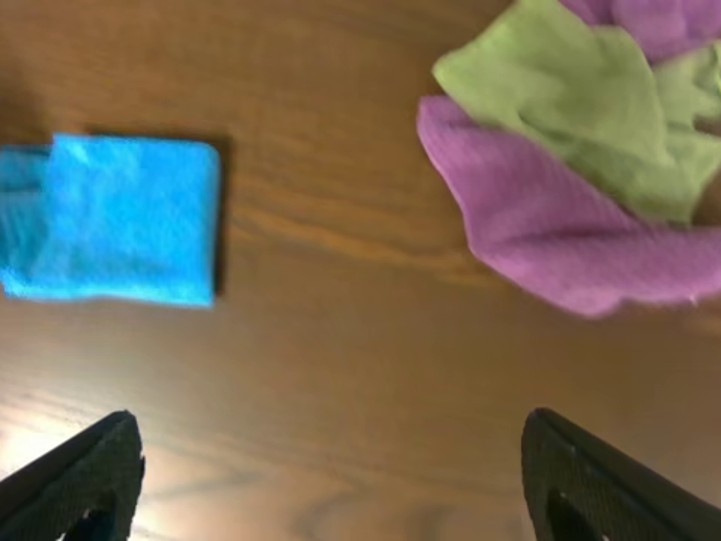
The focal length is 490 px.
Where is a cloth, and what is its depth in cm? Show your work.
Position in the image: (550, 233)
Edge pixels: (540, 296), (590, 187)
Span in the image = sqrt((590 - 540)^2 + (296 - 187)^2) = 120 px
Actual span ≈ 9.0 cm
Depth = focal length * actual span / span in the image = 490 * 9.0 / 120 = 36.8 cm
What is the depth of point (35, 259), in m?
0.334
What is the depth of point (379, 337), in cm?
39.5
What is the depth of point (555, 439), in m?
0.082
